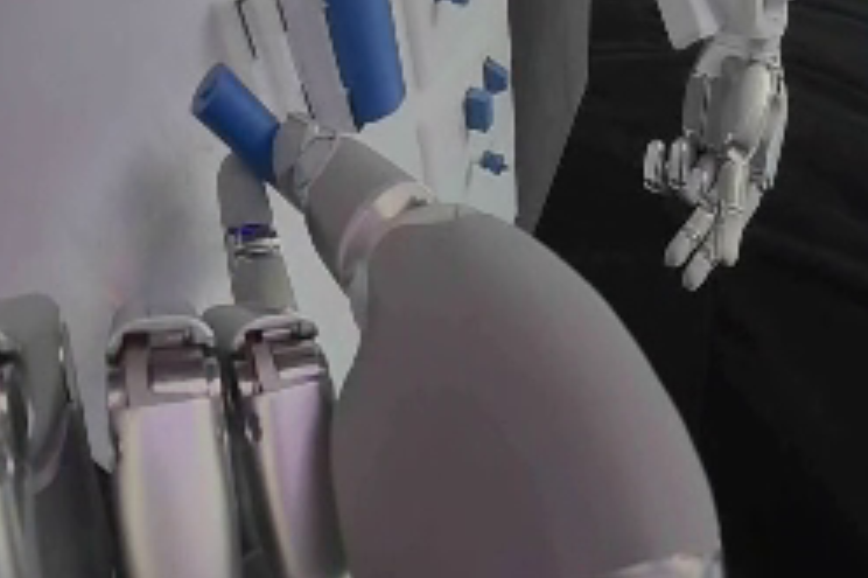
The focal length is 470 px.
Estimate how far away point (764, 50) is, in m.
0.269
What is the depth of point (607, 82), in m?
1.327
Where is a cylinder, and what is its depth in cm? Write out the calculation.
Position in the image: (355, 22)
Edges: (330, 29), (392, 17)
Span in the image = √((392 - 330)² + (29 - 17)²) = 63 px
Actual span ≈ 2.5 cm
Distance = focal length × actual span / span in the image = 470 × 2.5 / 63 = 18.7 cm
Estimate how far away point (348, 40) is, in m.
0.178
